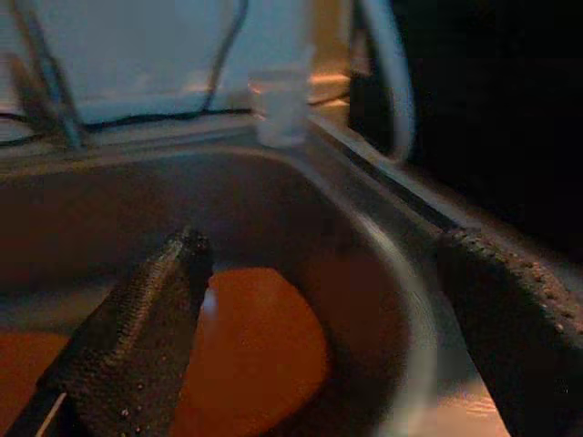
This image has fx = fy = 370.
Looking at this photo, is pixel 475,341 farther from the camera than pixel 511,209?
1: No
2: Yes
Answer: 1
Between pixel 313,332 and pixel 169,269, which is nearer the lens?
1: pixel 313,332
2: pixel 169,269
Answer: 2
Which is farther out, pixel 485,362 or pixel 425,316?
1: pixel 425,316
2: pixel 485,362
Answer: 1
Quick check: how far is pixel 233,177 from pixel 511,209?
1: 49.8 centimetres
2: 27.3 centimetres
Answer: 2
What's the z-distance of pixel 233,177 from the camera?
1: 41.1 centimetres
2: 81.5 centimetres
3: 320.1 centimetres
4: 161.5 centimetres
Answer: 1
